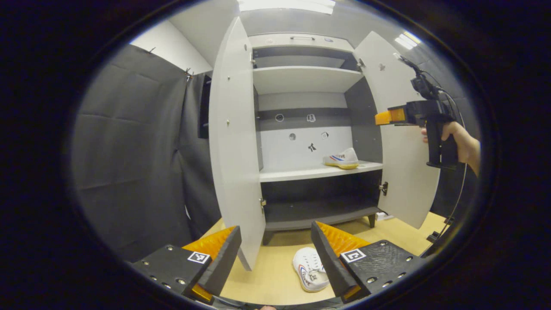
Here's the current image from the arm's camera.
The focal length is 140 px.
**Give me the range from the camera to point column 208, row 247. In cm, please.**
Close to 8.9 centimetres.

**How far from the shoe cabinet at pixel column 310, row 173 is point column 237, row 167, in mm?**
Straight line: 267 millimetres.

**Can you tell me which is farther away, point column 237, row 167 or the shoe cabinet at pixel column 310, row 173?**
Probably the shoe cabinet at pixel column 310, row 173.

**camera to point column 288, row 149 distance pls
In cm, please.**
About 70.2 centimetres.

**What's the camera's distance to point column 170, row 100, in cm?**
About 77.7 centimetres from the camera.

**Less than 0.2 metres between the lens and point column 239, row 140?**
No

